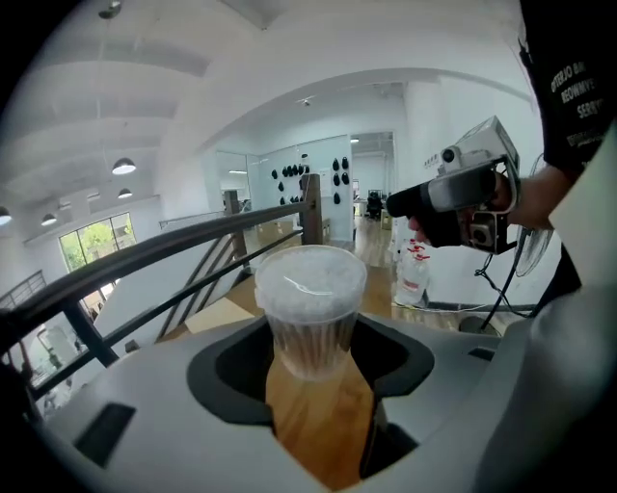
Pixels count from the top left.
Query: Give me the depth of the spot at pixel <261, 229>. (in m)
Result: 3.68 metres
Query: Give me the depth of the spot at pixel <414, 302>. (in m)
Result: 1.25 metres
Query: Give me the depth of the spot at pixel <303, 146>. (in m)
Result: 3.00 metres
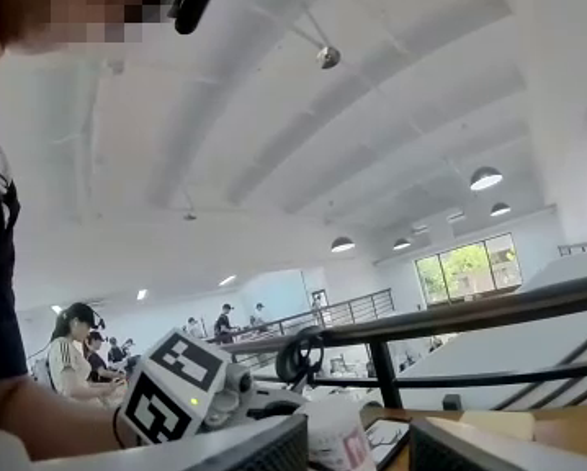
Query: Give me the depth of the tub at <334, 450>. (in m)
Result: 0.14 metres
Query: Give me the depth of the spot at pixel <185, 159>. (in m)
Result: 3.70 metres
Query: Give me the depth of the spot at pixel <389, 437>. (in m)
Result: 0.44 metres
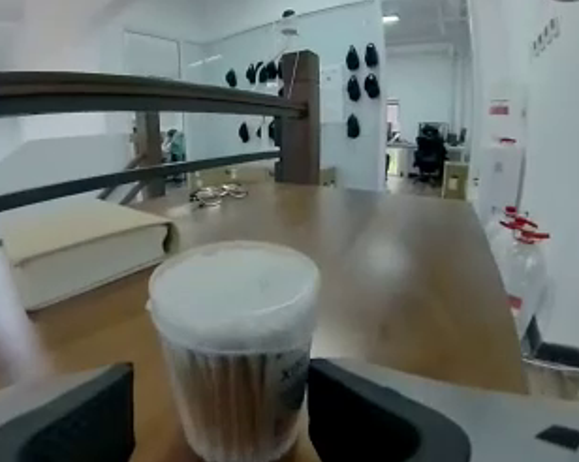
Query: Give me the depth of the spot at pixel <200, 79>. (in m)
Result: 3.67 metres
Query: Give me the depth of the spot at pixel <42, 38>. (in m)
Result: 2.35 metres
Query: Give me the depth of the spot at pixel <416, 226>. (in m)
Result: 0.39 metres
